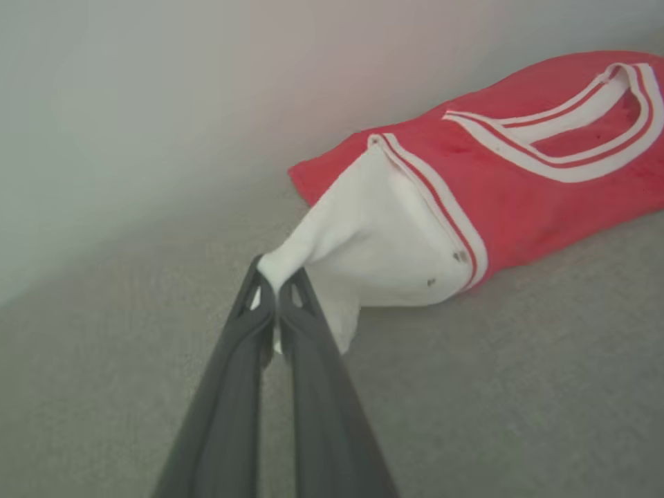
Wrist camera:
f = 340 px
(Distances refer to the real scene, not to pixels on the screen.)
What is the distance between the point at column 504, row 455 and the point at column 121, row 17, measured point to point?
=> About 42.5 cm, straight-line.
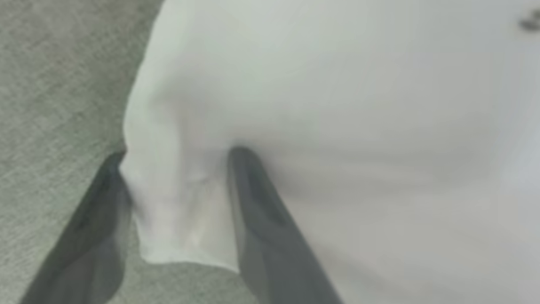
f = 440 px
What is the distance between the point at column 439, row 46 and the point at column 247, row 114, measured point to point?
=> About 3.8 cm, straight-line.
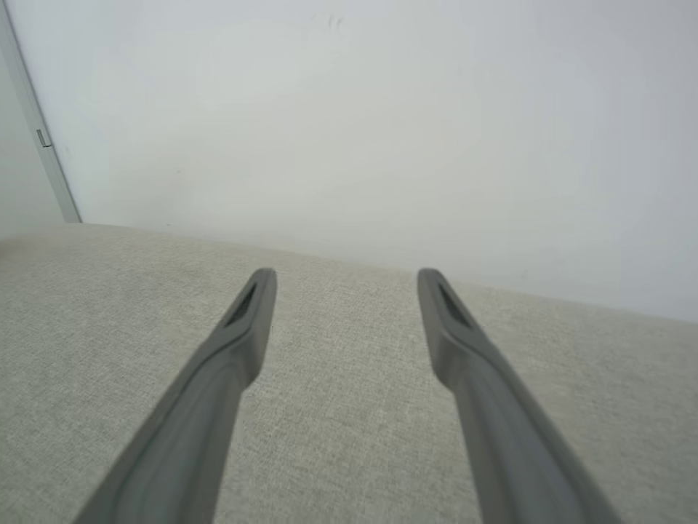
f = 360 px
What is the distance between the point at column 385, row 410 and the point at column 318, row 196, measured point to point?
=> About 40.1 cm, straight-line.
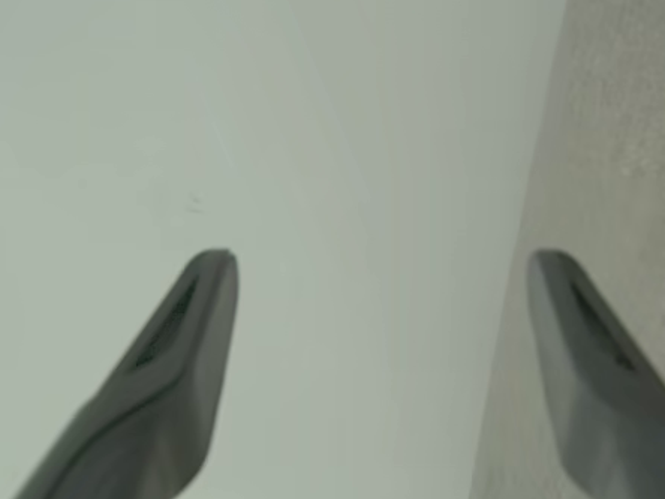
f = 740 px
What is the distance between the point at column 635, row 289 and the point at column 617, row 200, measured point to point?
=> About 3.9 cm, straight-line.
